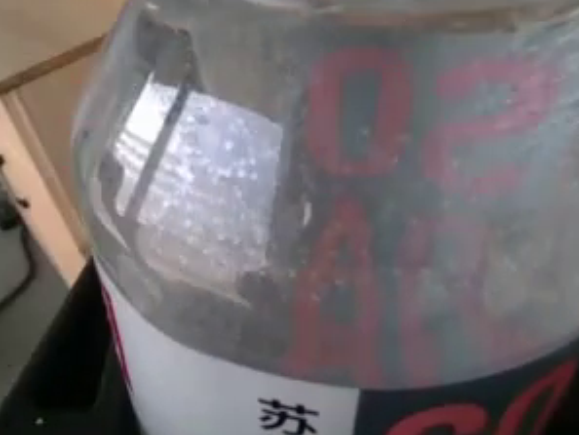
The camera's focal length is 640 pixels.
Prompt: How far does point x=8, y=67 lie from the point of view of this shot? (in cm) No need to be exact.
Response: 83 cm

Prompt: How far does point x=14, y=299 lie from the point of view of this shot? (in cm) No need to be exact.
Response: 204 cm

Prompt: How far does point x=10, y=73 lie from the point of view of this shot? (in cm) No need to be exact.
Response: 82 cm

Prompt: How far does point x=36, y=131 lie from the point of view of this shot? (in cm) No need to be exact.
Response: 84 cm

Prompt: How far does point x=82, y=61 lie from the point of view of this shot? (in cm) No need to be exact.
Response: 83 cm

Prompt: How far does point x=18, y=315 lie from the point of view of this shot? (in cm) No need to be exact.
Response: 197 cm

